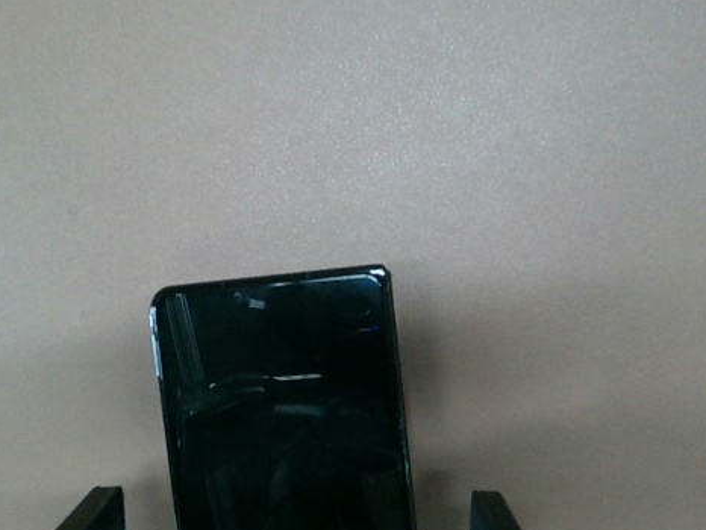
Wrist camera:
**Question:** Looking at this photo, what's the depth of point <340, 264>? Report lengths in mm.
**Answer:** 176

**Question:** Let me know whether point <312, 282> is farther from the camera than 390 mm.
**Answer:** No.

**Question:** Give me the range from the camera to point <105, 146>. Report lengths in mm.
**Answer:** 178

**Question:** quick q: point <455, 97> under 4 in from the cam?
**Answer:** No.

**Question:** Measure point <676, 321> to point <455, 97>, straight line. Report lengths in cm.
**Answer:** 9

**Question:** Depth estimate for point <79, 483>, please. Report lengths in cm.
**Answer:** 18

